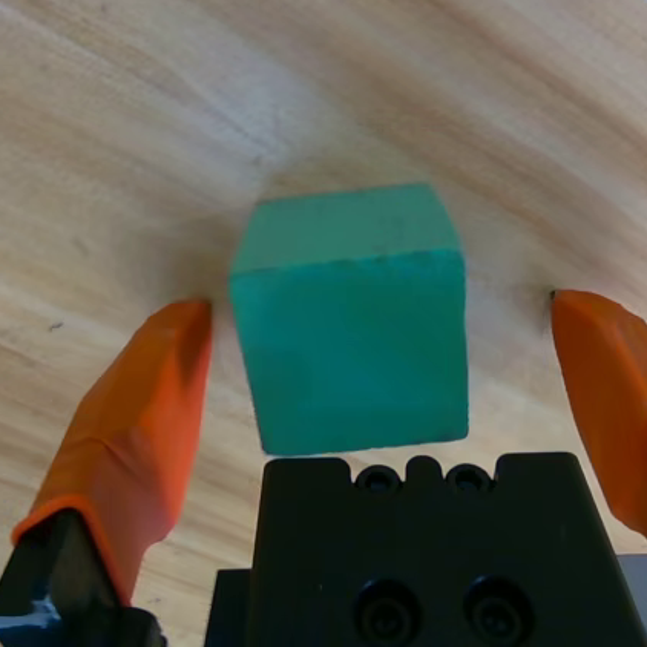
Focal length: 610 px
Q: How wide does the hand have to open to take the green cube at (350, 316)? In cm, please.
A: 3.9 cm
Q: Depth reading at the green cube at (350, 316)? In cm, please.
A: 10.4 cm
